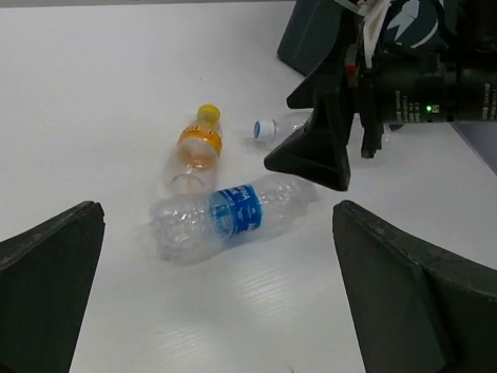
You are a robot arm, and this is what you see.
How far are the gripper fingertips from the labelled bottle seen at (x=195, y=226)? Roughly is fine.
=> 12 inches
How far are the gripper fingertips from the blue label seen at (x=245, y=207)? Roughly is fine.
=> 13 inches
